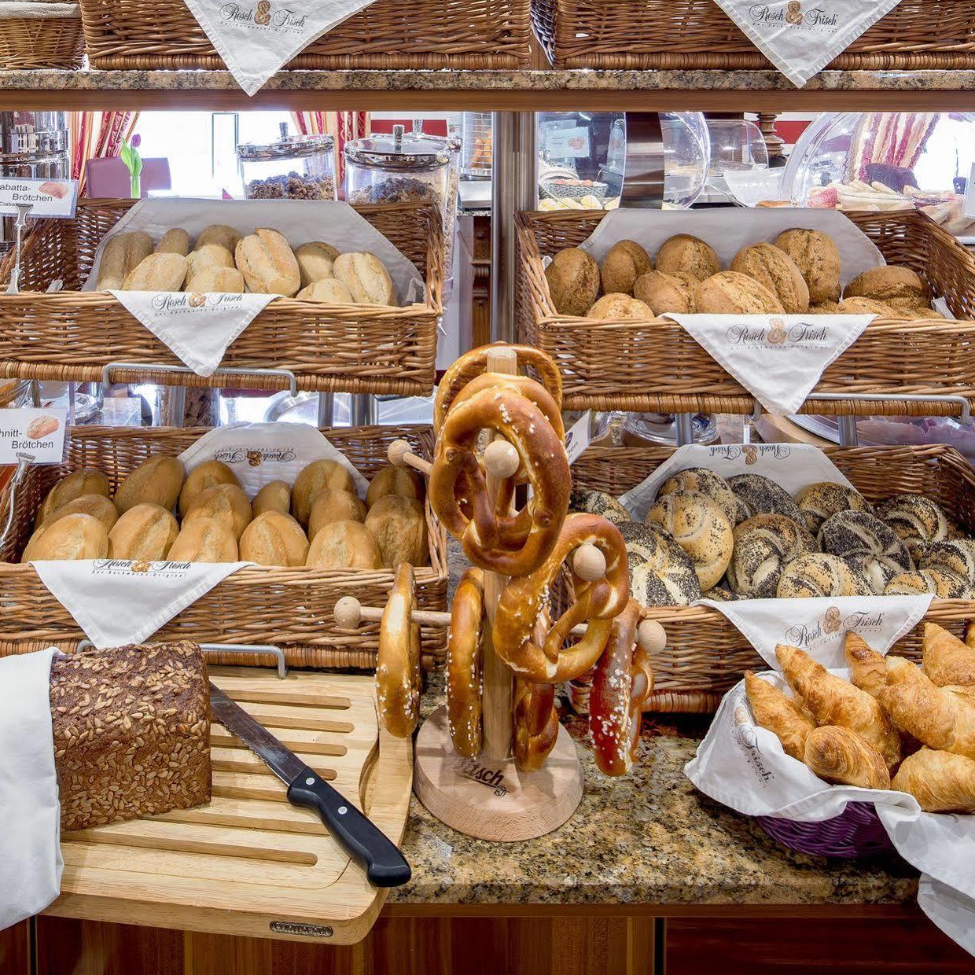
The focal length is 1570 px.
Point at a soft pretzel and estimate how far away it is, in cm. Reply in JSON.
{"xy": [472, 481], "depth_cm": 129.7}
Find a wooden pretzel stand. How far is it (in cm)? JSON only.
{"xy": [509, 698], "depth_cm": 140.9}
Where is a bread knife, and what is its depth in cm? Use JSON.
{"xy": [316, 796], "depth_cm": 135.7}
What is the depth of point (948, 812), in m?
1.294
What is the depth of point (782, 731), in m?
1.352
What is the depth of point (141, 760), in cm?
134.9
